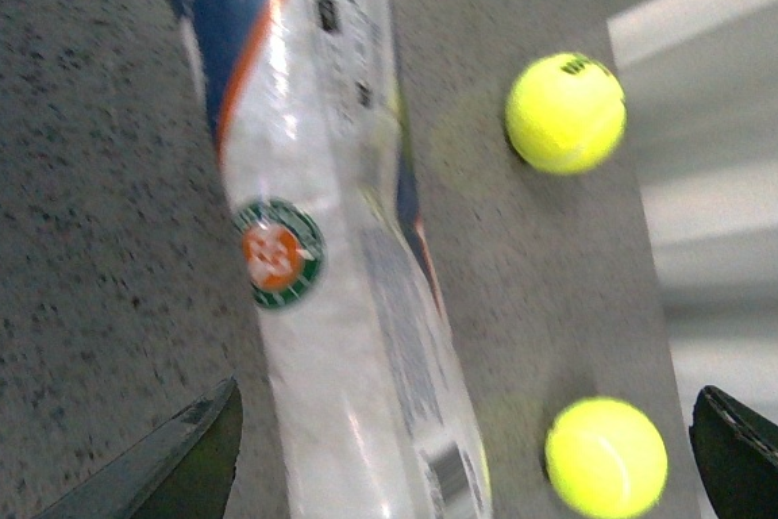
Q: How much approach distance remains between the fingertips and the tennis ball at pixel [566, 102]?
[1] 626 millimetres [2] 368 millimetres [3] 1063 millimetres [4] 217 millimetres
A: [4] 217 millimetres
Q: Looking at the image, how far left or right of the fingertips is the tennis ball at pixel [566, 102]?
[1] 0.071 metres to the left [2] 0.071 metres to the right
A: [2] 0.071 metres to the right
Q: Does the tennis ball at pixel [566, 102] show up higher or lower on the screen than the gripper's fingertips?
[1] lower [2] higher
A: [2] higher
